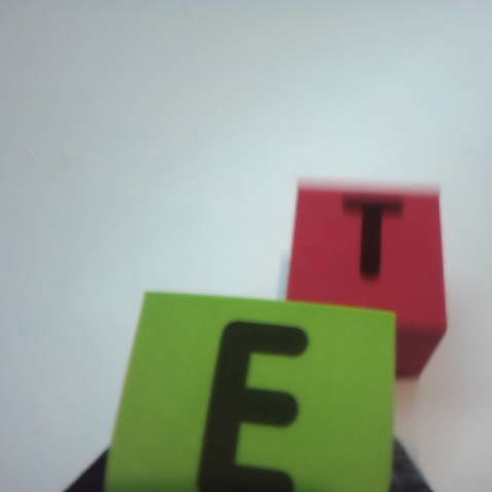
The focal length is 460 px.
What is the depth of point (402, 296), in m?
0.148
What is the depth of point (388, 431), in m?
0.082
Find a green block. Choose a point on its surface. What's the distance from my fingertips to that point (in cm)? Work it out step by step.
Where the fingertips would meet: at (259, 433), depth ~ 9.5 cm
Green block: at (318, 381), depth ~ 8.6 cm
Forward = object depth - fingertip depth = 8.6 - 9.5 = -0.9 cm
Right of the fingertips ~ 1.2 cm
Down from the fingertips ~ -1.3 cm
Distance = sqrt(forward**2 + right**2 + down**2) = sqrt((-0.9)**2 + 1.2**2 + (-1.3)**2) = 2.0 cm
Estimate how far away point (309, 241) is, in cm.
15.8
